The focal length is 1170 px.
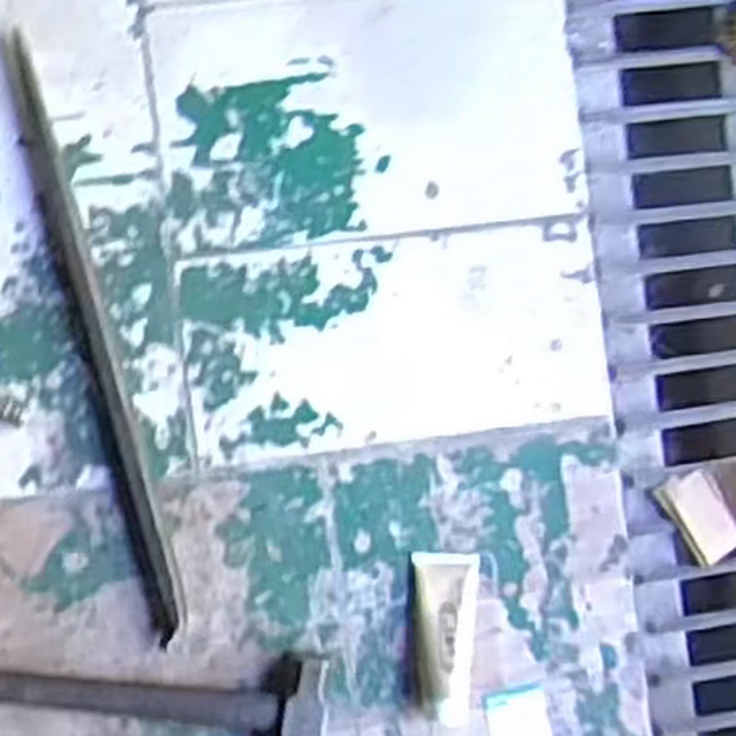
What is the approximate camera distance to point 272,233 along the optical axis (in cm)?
108.9

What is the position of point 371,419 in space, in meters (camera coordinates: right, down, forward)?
(0.002, 0.049, 1.095)

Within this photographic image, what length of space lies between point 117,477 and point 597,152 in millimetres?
573

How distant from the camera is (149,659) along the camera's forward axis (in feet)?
3.456

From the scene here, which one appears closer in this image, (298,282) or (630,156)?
(298,282)

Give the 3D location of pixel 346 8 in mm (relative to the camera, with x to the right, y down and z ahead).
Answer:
(-21, -340, 1110)

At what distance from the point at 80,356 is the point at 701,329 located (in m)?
0.673

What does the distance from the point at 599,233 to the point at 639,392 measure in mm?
163

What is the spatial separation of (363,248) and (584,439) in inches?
11.21

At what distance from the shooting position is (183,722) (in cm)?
105.9

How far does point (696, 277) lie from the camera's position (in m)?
1.303

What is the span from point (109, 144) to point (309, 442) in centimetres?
33.3

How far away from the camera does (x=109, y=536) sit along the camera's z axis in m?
1.054

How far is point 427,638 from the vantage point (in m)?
1.085

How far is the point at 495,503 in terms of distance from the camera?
3.702ft

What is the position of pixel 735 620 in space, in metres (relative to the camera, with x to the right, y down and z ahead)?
(0.381, 0.264, 1.253)

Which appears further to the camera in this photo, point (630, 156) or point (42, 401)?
point (630, 156)

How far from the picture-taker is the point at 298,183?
3.596 feet

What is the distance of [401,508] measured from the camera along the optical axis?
1111 millimetres

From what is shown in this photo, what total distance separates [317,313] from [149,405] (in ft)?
0.589
